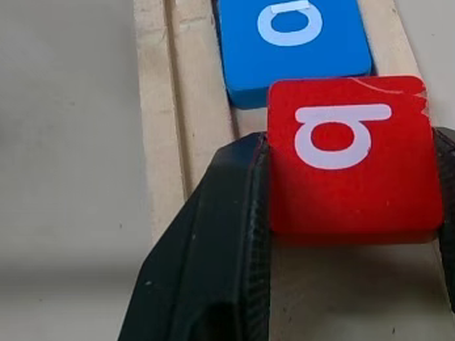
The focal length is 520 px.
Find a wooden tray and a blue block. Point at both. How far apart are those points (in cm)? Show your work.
Wooden tray: at (356, 311), depth ≈ 8.9 cm
Blue block: at (310, 36), depth ≈ 10.7 cm
Difference across the image ≈ 5.0 cm
Depth difference = 10.7 − 8.9 = 1.8 cm
Distance = √(difference across the image² + depth difference²) = √(5.0² + 1.8²) = 5.3 cm
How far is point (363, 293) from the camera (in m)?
0.090
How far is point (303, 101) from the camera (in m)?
0.098
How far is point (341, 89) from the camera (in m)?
0.099
